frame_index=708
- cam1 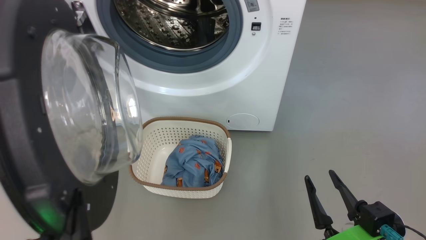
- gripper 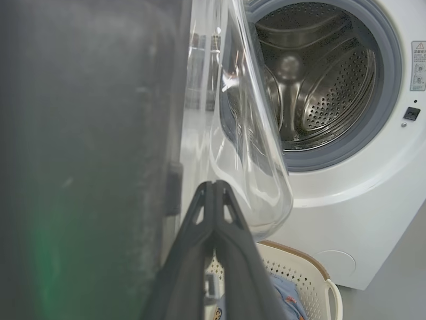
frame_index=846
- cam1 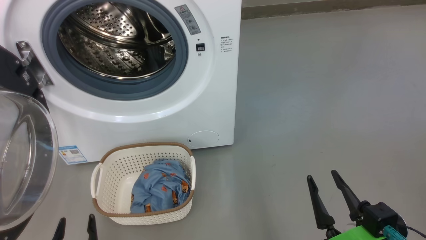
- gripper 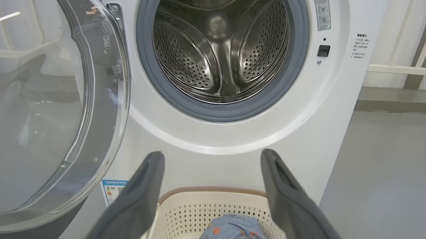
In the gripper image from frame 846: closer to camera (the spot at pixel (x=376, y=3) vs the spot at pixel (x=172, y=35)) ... the spot at pixel (x=376, y=3)
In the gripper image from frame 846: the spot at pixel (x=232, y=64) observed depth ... 30.1 inches
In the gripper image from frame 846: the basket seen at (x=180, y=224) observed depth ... 23.7 inches
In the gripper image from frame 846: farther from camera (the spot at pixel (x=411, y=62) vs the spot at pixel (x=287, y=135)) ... the spot at pixel (x=411, y=62)
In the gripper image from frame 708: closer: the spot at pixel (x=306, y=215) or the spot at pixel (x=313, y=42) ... the spot at pixel (x=306, y=215)
